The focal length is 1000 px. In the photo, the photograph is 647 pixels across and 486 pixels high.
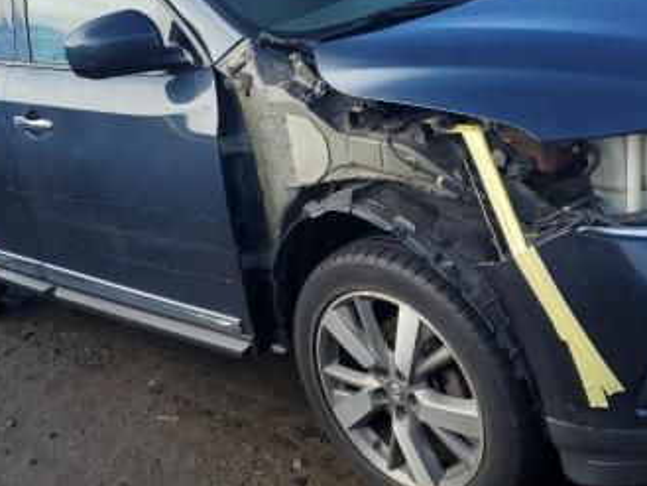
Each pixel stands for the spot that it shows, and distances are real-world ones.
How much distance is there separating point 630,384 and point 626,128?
23.1 inches

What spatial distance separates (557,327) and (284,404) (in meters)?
1.62

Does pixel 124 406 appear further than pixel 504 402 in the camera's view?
Yes

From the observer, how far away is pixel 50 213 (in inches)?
149

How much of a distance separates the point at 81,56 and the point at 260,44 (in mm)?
532

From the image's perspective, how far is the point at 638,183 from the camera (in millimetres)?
2271

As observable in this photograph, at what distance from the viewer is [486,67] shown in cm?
244

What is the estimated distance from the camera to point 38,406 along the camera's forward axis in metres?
4.16

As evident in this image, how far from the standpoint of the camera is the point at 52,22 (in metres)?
3.58

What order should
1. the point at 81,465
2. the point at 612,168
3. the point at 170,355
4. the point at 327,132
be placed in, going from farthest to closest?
the point at 170,355
the point at 81,465
the point at 327,132
the point at 612,168

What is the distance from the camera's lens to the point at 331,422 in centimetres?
303

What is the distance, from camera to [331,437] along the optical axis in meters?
3.08

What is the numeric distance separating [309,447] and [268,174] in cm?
101

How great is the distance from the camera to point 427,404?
2695 millimetres

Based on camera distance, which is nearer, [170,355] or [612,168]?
[612,168]

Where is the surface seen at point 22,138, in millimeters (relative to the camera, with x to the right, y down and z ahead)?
(-1106, -385, 3702)

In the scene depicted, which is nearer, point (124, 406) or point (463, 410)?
point (463, 410)

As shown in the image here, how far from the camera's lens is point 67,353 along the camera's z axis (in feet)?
15.1

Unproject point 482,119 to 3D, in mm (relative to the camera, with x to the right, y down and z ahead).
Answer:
(381, -296, 2370)

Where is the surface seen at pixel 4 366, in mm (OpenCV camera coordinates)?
(-1433, 555, 4590)

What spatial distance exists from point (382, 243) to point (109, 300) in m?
1.46

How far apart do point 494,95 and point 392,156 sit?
1.20 feet

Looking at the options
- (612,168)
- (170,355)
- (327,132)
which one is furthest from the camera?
(170,355)
